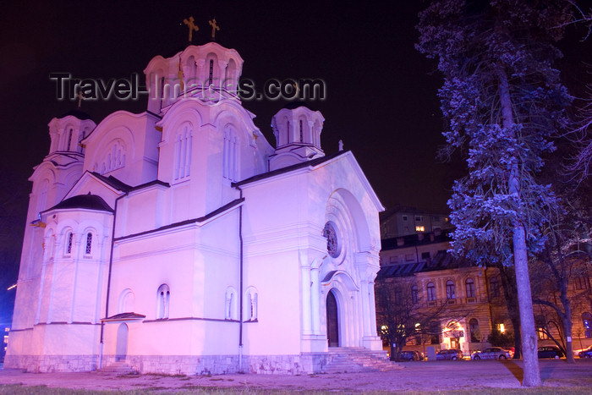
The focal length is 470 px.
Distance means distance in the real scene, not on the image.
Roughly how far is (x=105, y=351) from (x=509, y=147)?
685 inches

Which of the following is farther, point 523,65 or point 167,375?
point 167,375

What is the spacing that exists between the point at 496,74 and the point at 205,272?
39.8 ft

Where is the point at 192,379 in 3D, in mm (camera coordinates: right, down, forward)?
(-3357, 5891, 15367)

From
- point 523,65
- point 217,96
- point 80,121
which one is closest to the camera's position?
point 523,65

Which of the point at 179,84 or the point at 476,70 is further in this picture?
the point at 179,84

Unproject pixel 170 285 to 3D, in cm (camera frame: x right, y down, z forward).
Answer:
(-488, 342, 1844)

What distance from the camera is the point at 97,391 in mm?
10344

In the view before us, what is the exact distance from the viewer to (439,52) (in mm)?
13555

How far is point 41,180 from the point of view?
90.0 ft

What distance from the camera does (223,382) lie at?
545 inches

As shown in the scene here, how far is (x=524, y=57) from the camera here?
40.8 feet

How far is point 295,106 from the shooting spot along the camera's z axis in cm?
2908

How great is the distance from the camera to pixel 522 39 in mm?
12977

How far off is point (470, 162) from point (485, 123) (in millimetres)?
1817

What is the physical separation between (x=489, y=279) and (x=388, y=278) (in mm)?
8988

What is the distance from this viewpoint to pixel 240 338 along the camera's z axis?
62.5 ft

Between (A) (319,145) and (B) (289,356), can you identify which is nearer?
(B) (289,356)

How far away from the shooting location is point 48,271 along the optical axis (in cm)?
2039

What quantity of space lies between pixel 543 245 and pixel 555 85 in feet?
14.1

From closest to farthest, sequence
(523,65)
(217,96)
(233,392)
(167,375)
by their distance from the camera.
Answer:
(233,392)
(523,65)
(167,375)
(217,96)

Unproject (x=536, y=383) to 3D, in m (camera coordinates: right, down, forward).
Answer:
(5.75, 4.45, 11.34)

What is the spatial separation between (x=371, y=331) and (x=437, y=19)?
1467 centimetres
